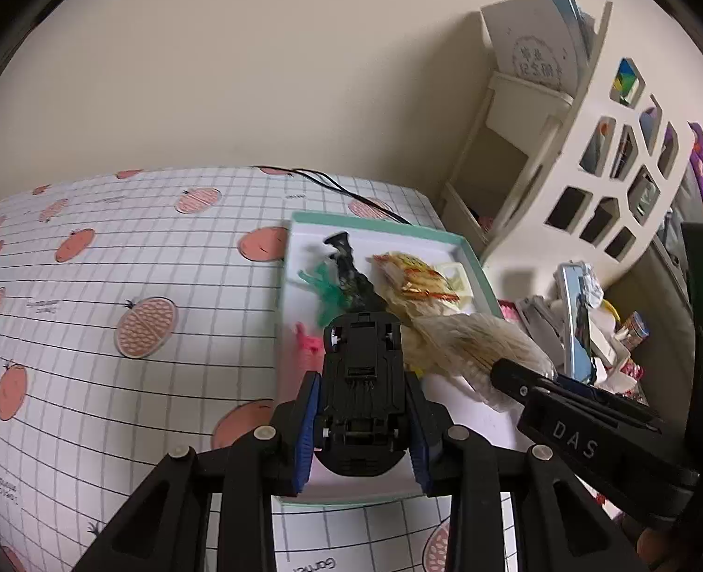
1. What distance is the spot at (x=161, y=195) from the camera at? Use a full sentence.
In this image, the depth of the spot at (x=161, y=195) is roughly 0.349 m.
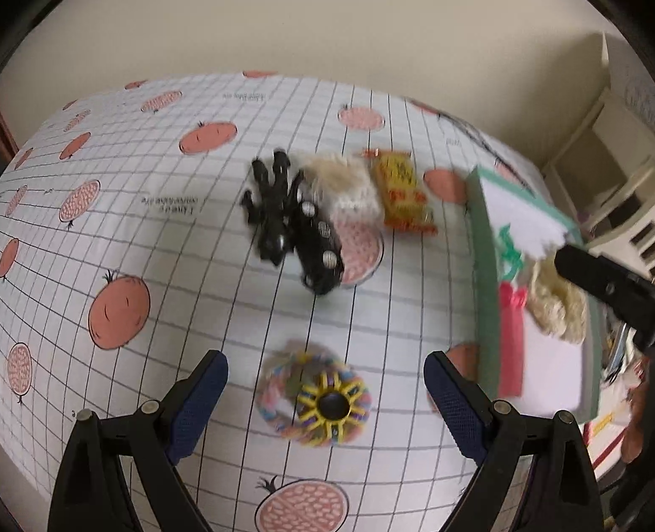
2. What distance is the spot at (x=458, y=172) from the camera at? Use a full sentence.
In this image, the depth of the spot at (x=458, y=172) is roughly 0.296 m.
